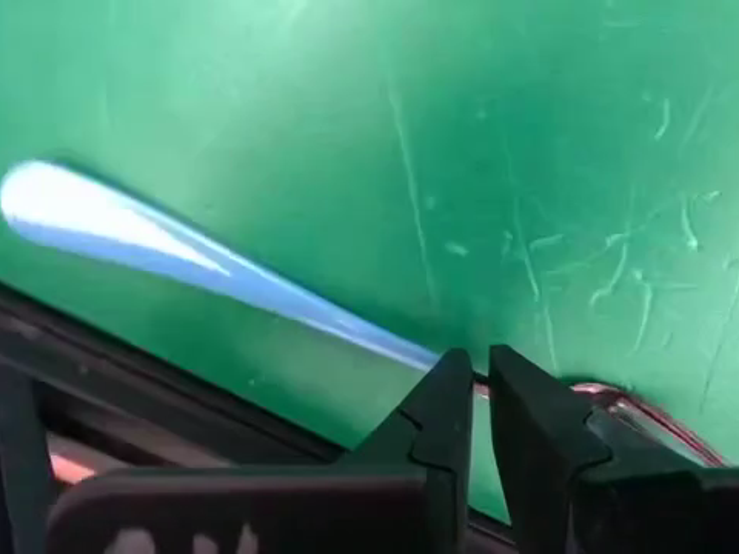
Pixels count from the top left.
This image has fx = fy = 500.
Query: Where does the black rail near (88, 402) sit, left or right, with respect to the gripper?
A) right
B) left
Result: B)
